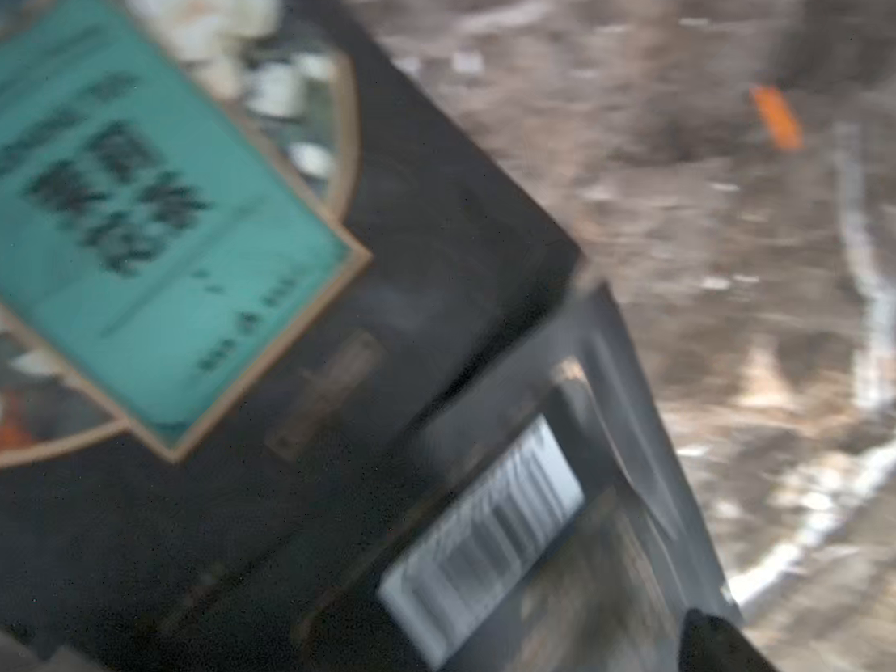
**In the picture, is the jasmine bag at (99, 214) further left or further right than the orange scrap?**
Left.

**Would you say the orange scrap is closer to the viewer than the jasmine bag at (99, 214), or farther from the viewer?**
Farther.

